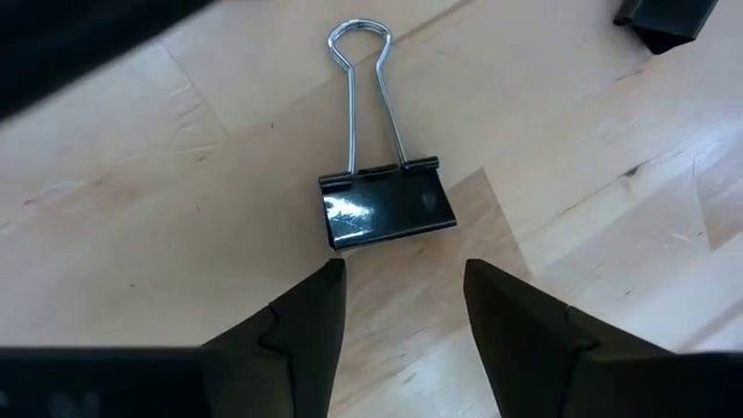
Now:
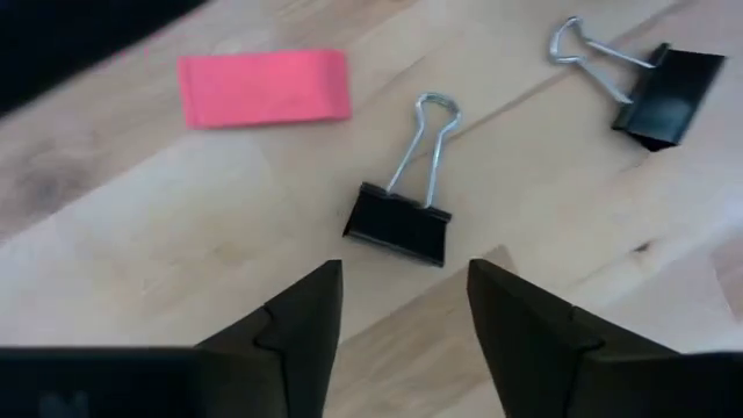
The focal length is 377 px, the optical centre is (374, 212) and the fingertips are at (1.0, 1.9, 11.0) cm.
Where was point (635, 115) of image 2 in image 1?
[644, 2]
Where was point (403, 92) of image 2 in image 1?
out of view
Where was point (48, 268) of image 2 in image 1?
out of view
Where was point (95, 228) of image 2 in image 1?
out of view
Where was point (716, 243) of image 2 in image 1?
[704, 167]
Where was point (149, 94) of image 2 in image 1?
out of view
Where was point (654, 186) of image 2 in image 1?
[650, 98]
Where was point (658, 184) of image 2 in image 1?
[656, 96]
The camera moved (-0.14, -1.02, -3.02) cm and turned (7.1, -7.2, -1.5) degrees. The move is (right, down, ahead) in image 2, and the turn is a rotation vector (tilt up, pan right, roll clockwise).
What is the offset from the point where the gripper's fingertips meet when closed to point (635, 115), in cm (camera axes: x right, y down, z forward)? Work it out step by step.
Match in image 1: (644, 2)
Lens distortion: small
Corrected for the turn = (644, 2) rotated by (-7.1, 7.2, 1.5) degrees = (708, 49)
Disparity in x = 708 - 635 = 73 px
Pixels from centre = 708 - 374 = 334 px
Depth = (focal length * move right - pixels from centre * move ahead) / disparity = (377 * (-0.14) - 334 * (-3.02)) / 73 = (-52.78 - (-1008.68)) / 73 = 955.9 / 73 = 13.1 cm
Right of the camera = (x - centre x) * depth / focal length = (635 - 374) * 13.1 / 377 = 9.1 cm
Down from the camera = (y - centre y) * depth / focal length = (115 - 212) * 13.1 / 377 = -3.4 cm
From the fingertips = (right, down, depth) - fingertips = (9.1, -3.4, 13.1) - (1.0, 1.9, 11.0) = (8.1, -5.3, 2.1) cm
Would closing now pinch that exact spot? no
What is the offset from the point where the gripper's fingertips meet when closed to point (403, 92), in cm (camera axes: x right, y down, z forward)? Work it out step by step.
Match in image 1: out of view, so can't triangulate
Estimated depth ~ 12.5 cm
Right of the camera = (x - centre x) * depth / focal length = (403 - 374) * 12.5 / 377 = 1.0 cm
Down from the camera = (y - centre y) * depth / focal length = (92 - 212) * 12.5 / 377 = -4.0 cm
From the fingertips = (right, down, depth) - fingertips = (1.0, -4.0, 12.5) - (1.0, 1.9, 11.0) = (0.0, -5.9, 1.5) cm
Would closing now pinch that exact spot? no
